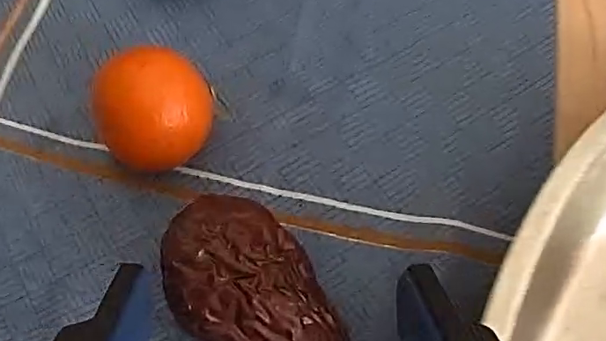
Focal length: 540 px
> If y grows downward from the top of the photo, does the tangerine at [151, 106] have a bigger y than the wrinkled dark date?
No.
> Moving the tangerine at [151, 106] only sideways to close the gap with the wrinkled dark date, does it go left or right?
Right.
> Which side of the wrinkled dark date, right or left from the camera's view, is farther from the tangerine at [151, 106] for a hand to reach in?
Right.
